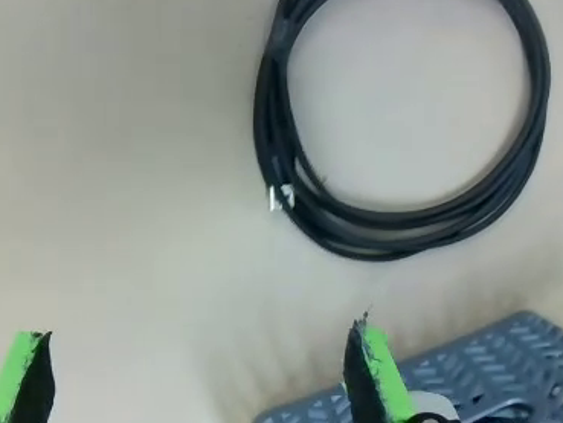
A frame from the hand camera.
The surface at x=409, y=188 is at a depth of 292 millimeters.
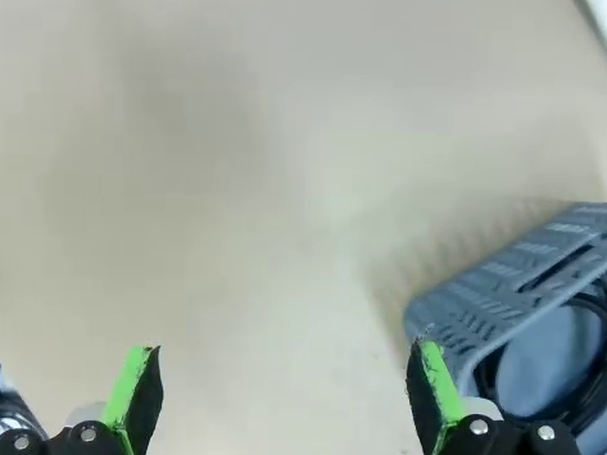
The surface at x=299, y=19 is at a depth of 311 millimeters.
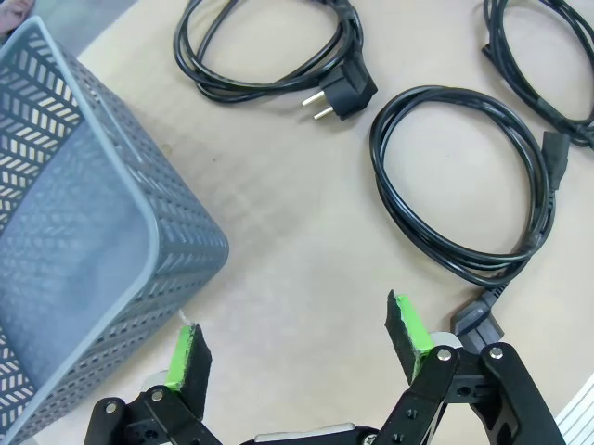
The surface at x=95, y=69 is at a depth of 279 millimeters.
